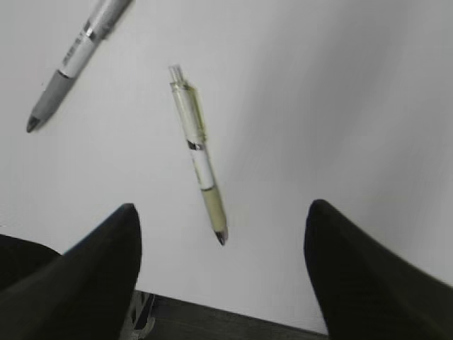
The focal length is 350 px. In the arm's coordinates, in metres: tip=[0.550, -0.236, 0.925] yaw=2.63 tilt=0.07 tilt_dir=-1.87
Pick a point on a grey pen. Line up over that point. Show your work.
Grey pen: pixel (74, 60)
Spot straight below the gripper: (224, 122)
Gap right in the image ≈ -0.099 m
Gap up in the image ≈ 0.044 m
Image right, in the arm's axes = (cos(yaw), sin(yaw)) = (cos(2.63), sin(2.63)) = (-0.872, 0.490)
Image up, in the arm's axes = (-sin(yaw), cos(yaw)) = (-0.490, -0.872)
Move = gap right × image right + gap up × image up = -0.099 × (-0.872, 0.490) + 0.044 × (-0.490, -0.872) = (0.065, -0.087) m
New position = tip + move = (0.550, -0.236) + (0.065, -0.087) = (0.615, -0.323) m
Length of the move = √(0.065² + (-0.087)²) = 0.109 m
Lined up to begin with (within 0.02 m)? 0.109 ≥ 0.02, so no
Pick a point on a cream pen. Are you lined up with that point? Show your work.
Cream pen: pixel (198, 152)
Spot straight below the gripper: (224, 122)
Gap right in the image ≈ -0.019 m
Gap up in the image ≈ -0.021 m
Image right, in the arm's axes = (cos(yaw), sin(yaw)) = (cos(2.63), sin(2.63)) = (-0.872, 0.490)
Image up, in the arm's axes = (-sin(yaw), cos(yaw)) = (-0.490, -0.872)
Move = gap right × image right + gap up × image up = -0.019 × (-0.872, 0.490) + (-0.021) × (-0.490, -0.872) = (0.027, 0.009) m
New position = tip + move = (0.550, -0.236) + (0.027, 0.009) = (0.577, -0.227) m
Length of the move = √(0.027² + 0.009²) = 0.028 m
Lined up (within 0.02 m)? 0.028 ≥ 0.02, so no
